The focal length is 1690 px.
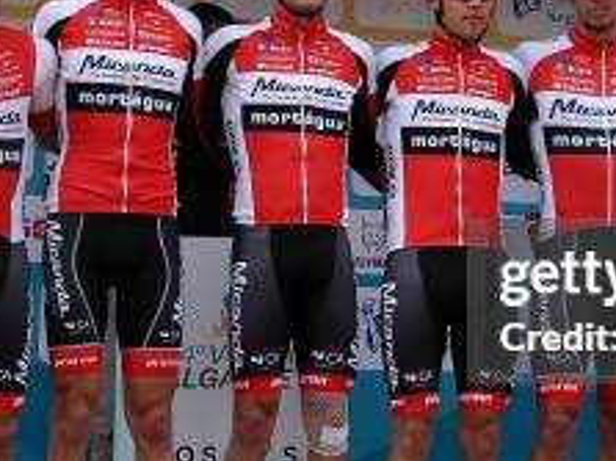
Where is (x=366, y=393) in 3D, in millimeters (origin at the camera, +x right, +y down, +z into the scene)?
(231, 645, 6760)

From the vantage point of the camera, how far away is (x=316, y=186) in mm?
5077

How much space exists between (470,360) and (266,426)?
649 mm

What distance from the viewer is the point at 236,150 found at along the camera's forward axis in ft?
16.9

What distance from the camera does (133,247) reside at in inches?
193

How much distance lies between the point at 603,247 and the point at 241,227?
3.86 ft

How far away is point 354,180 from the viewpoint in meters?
6.91

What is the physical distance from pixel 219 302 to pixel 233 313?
486 mm

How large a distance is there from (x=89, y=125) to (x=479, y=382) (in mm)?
1408

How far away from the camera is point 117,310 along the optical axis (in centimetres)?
498

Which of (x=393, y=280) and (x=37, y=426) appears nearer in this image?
(x=393, y=280)

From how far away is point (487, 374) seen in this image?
16.9 ft

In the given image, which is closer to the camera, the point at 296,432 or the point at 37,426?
the point at 296,432

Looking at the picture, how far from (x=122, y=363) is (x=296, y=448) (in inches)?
34.4

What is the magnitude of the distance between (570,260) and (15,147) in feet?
5.86

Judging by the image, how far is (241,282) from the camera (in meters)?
5.04

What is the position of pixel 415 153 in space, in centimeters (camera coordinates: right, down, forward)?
(33, -24, 519)

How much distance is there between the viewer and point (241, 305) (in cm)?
502

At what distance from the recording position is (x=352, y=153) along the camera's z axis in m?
5.47

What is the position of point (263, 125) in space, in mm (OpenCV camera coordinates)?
(-133, -317, 5073)
